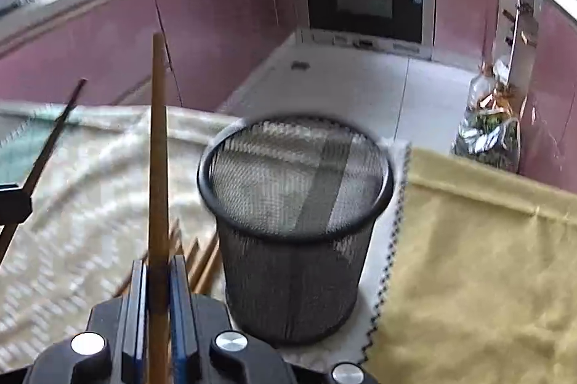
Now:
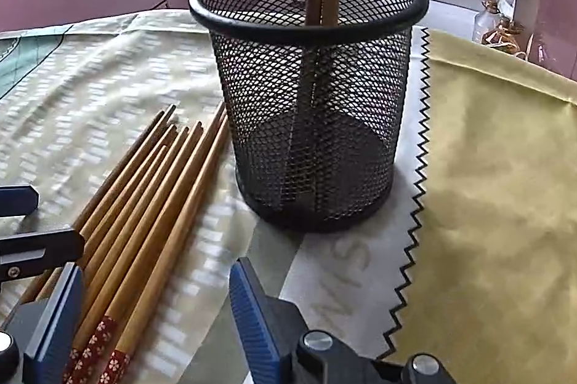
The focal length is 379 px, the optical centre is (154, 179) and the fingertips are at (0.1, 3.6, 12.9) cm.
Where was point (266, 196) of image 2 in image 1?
[248, 316]
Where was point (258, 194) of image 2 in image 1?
[242, 313]
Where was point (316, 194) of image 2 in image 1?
[288, 316]
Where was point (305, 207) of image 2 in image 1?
[278, 326]
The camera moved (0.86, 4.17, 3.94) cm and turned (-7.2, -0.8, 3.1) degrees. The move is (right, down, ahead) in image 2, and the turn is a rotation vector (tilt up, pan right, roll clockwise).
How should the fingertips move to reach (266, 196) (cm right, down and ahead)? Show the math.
Match in image 1: (248, 316)
Lens distortion: too large to triangulate
Depth ~ 16.1 cm
Right of the camera ~ 4.9 cm
Down from the camera ~ 0.8 cm
From the fingertips = (right, down, depth) - fingertips = (4.9, 0.8, 16.1) - (0.1, 3.6, 12.9) = (4.8, -2.8, 3.2) cm
Would closing now pinch that exact spot? no
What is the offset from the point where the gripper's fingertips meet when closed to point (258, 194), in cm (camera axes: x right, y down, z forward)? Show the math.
Match in image 1: (242, 313)
Lens distortion: too large to triangulate
Depth ~ 16.5 cm
Right of the camera ~ 4.7 cm
Down from the camera ~ 0.7 cm
From the fingertips = (right, down, depth) - fingertips = (4.7, 0.7, 16.5) - (0.1, 3.6, 12.9) = (4.6, -2.9, 3.6) cm
Would closing now pinch that exact spot? no
